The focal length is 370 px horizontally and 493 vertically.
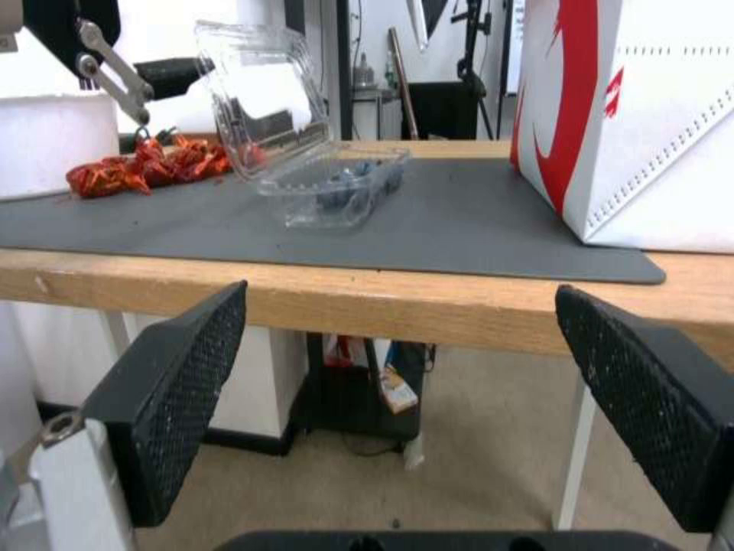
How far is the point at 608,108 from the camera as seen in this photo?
9.45 inches

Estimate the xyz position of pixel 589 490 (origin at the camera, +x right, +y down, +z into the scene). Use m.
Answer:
(0.648, 0.476, 1.092)

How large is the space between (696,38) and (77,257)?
44.2 centimetres

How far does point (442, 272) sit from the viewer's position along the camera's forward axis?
240 millimetres

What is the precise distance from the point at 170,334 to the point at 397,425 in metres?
1.219

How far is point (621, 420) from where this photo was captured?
0.296 ft

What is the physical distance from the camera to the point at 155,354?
8.3 cm

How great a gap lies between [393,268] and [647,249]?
17.9 centimetres

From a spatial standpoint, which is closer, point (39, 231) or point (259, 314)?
point (259, 314)

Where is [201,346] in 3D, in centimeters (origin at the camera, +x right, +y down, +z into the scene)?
(-4.1, 1.3, 9.1)

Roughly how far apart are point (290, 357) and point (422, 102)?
2.022 metres

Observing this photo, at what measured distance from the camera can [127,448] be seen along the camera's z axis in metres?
0.068

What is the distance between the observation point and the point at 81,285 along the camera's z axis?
26.9 centimetres

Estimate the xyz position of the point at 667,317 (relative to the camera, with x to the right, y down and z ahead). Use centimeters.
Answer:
(14.9, 1.6, 18.6)

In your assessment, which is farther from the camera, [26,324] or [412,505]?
[26,324]

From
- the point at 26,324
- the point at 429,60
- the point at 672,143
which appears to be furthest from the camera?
the point at 429,60

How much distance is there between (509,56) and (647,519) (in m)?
2.118

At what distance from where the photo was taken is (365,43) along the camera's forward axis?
2676 mm

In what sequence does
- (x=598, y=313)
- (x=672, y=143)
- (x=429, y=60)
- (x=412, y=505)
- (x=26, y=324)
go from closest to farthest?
(x=598, y=313) → (x=672, y=143) → (x=412, y=505) → (x=26, y=324) → (x=429, y=60)

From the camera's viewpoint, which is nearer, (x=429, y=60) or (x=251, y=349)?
(x=251, y=349)

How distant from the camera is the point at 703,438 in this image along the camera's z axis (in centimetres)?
6.8

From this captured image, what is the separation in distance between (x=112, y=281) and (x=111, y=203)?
20.4 centimetres

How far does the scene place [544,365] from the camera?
62.77 inches
